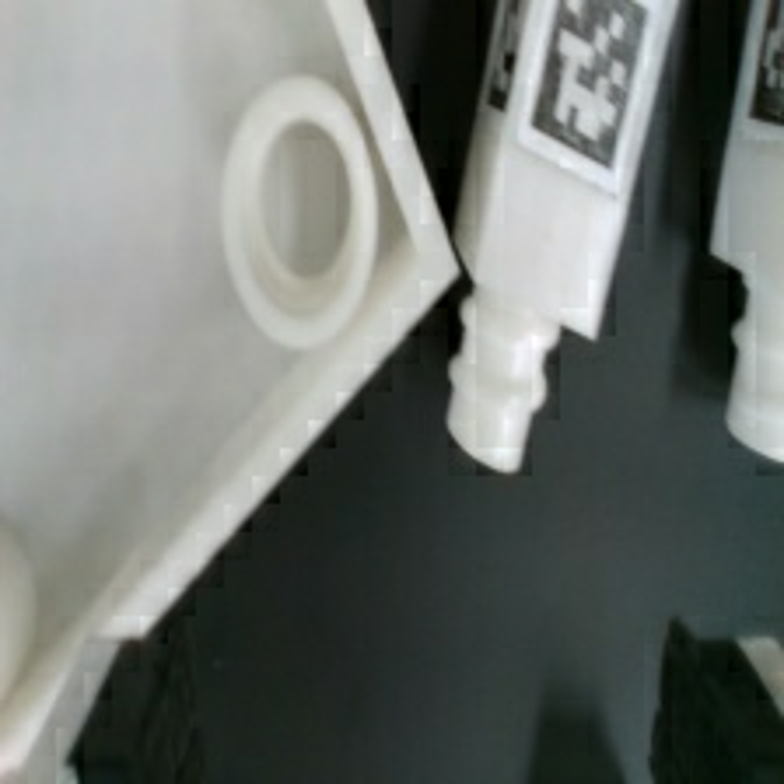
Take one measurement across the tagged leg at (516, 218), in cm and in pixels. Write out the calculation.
Physical span: about 3.6 cm
Edge pixels: (459, 204), (619, 243)
Span in the image = sqrt((619 - 459)^2 + (243 - 204)^2) = 165 px
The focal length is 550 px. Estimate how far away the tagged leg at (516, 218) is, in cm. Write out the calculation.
Distance = focal length * physical span / span in the image = 550 * 3.6 / 165 = 12.0 cm
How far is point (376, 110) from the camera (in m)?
0.115
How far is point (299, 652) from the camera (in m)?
0.170
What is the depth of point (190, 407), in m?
0.153
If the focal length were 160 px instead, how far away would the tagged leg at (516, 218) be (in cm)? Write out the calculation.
Distance = focal length * physical span / span in the image = 160 * 3.6 / 165 = 3.5 cm
